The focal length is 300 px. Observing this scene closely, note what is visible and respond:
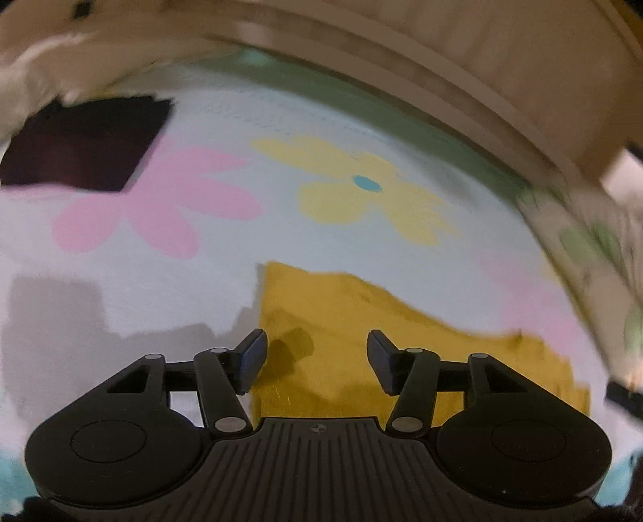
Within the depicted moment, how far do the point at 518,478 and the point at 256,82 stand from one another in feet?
2.47

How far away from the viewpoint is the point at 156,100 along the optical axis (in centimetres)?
36.3

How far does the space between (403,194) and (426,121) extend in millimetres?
598

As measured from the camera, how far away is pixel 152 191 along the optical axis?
0.842 feet

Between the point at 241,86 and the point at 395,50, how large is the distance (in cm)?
51.1

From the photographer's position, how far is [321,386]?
192mm

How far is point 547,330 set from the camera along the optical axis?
0.36m

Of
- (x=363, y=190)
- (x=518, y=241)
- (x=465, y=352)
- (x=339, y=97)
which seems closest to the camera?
(x=465, y=352)

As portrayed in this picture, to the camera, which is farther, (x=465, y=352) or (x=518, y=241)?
(x=518, y=241)

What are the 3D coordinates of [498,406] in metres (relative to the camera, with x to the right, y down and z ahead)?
(0.047, 0.035, 0.062)

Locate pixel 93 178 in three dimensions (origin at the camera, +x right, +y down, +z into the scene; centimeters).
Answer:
(-22.6, -9.5, 22.7)

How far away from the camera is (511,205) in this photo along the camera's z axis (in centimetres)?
70.8

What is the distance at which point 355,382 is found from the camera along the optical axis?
20.3 cm

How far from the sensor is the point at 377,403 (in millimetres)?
197

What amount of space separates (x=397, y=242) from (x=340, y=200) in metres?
0.09

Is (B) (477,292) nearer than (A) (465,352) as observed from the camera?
No

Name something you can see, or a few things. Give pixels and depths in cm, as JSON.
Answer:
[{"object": "flower-printed sheet", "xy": [225, 133], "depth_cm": 38.0}]

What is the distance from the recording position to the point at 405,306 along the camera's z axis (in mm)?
278
